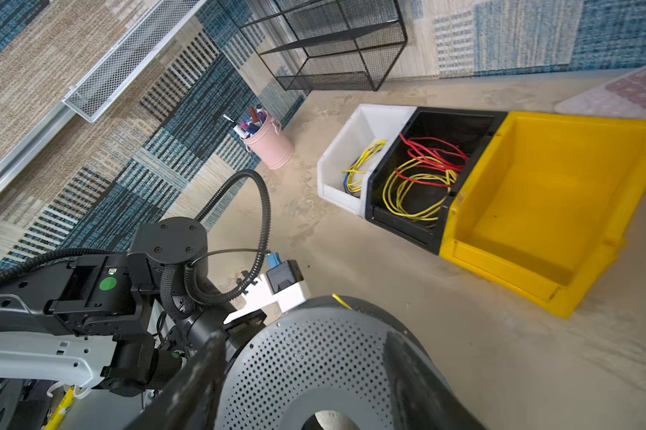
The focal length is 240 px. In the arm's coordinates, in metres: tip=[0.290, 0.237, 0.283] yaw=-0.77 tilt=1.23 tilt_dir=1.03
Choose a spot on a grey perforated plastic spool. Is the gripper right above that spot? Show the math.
Grey perforated plastic spool: pixel (307, 368)
Spot straight below the gripper: (429, 399)
Gap right in the image: about -0.060 m
Gap up in the image: about 0.013 m
Image right, in the arm's axes = (cos(yaw), sin(yaw)) = (cos(-0.77), sin(-0.77)) = (0.718, -0.696)
Image up, in the arm's axes = (-sin(yaw), cos(yaw)) = (0.696, 0.718)
Move = gap right * image right + gap up * image up = -0.060 * (0.718, -0.696) + 0.013 * (0.696, 0.718) = (-0.034, 0.051) m
New position = tip + move = (0.290, 0.237) + (-0.034, 0.051) = (0.256, 0.288) m
Distance to move = sqrt((-0.034)^2 + 0.051^2) = 0.061 m
Lined up (within 0.02 m)? 0.061 >= 0.02, so no
